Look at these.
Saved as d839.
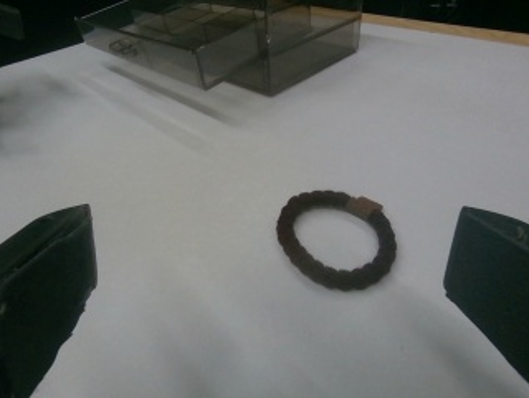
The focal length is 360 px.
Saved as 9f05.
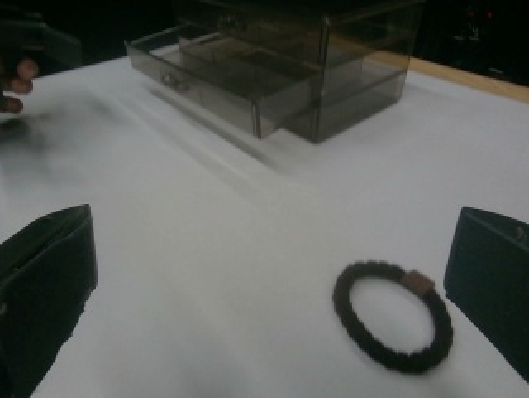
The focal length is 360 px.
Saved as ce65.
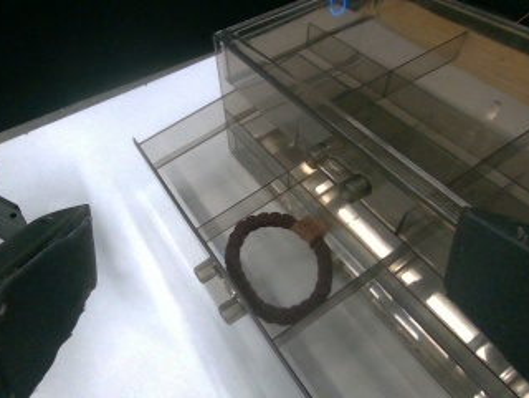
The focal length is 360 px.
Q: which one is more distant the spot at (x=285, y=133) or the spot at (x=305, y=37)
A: Between the spot at (x=285, y=133) and the spot at (x=305, y=37), the more distant from the lens is the spot at (x=305, y=37).
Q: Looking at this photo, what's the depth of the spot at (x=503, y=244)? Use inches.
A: The image puts the spot at (x=503, y=244) at a depth of 3.1 in.
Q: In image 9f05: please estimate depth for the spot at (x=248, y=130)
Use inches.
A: The spot at (x=248, y=130) lies at roughly 11.3 in from the camera.
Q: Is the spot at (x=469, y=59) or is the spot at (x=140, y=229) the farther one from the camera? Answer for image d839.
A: Of the two, the spot at (x=469, y=59) and the spot at (x=140, y=229), the farther is the spot at (x=469, y=59).
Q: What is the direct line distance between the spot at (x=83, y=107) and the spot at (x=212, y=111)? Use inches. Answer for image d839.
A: Measured in 3D, the distance from the spot at (x=83, y=107) to the spot at (x=212, y=111) is 5.4 in.
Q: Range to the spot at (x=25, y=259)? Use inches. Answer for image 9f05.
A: Looking through the camera, the spot at (x=25, y=259) is about 2.4 in away.
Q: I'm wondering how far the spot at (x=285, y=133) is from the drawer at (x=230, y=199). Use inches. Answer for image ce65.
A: The distance separating the drawer at (x=230, y=199) and the spot at (x=285, y=133) is roughly 3.4 in.
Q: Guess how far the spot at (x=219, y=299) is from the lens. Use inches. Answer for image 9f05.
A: The spot at (x=219, y=299) appears at a camera distance of 8.2 in.
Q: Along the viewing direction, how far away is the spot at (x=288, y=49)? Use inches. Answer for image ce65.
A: In camera coordinates, the spot at (x=288, y=49) has a depth of 9.4 in.
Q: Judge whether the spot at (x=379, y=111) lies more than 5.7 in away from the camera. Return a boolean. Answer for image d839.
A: true
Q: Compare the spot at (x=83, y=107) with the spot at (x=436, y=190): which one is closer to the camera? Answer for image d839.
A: Comparing the spot at (x=83, y=107) and the spot at (x=436, y=190), the smaller distance from the camera belongs to the spot at (x=436, y=190).
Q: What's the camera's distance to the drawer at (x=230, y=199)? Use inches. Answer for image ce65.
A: The distance between the lens and the drawer at (x=230, y=199) is 10.6 in.
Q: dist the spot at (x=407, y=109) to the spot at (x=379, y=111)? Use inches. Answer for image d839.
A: The Euclidean distance from the spot at (x=407, y=109) to the spot at (x=379, y=111) measures 0.9 in.
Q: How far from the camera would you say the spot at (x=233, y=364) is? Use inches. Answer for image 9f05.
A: The z-distance from the camera to the spot at (x=233, y=364) is 7.1 in.
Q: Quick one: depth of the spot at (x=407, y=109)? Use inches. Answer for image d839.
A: The estimated depth of the spot at (x=407, y=109) from the camera is 11.5 in.
